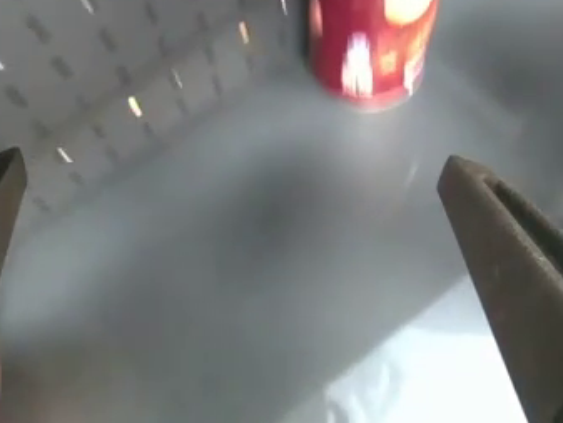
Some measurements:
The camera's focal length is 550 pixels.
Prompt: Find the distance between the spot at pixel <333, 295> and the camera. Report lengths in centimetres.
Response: 27.5 centimetres

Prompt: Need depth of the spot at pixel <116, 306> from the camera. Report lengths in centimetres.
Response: 27.3 centimetres

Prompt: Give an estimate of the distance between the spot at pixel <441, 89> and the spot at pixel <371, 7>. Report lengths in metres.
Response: 0.090 metres

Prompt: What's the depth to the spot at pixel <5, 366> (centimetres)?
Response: 26.0 centimetres

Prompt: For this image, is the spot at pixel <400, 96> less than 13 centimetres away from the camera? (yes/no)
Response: No

